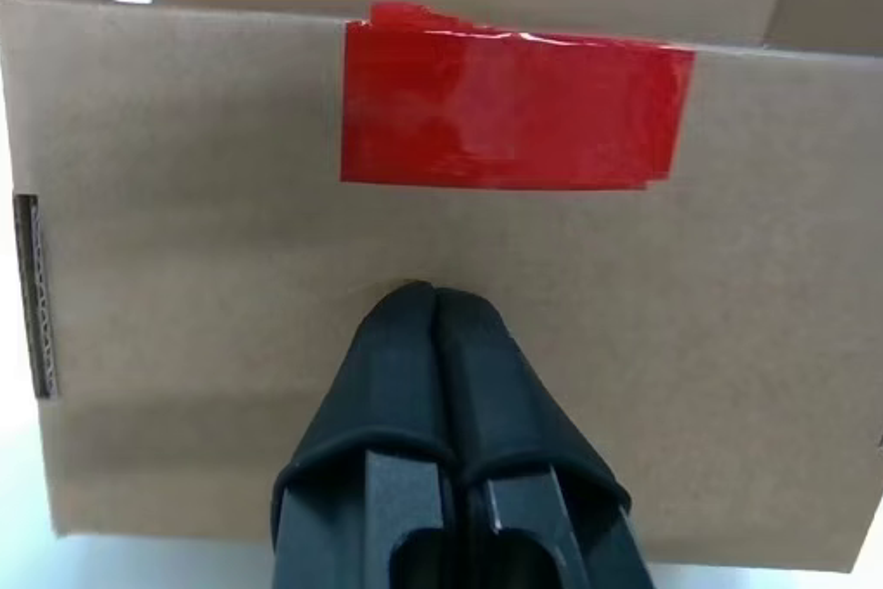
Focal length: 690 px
Prompt: Looking at the picture, what's the actual width of the tape? Tell me briefly.
Response: About 0.021 m, judging by the image.

Prompt: Along its longest axis, how long is the tape? Tell me briefly.
Response: Estimated 0.047 m.

Prompt: distance from camera to the tape? Tell me briefly.
Response: 0.093 m.

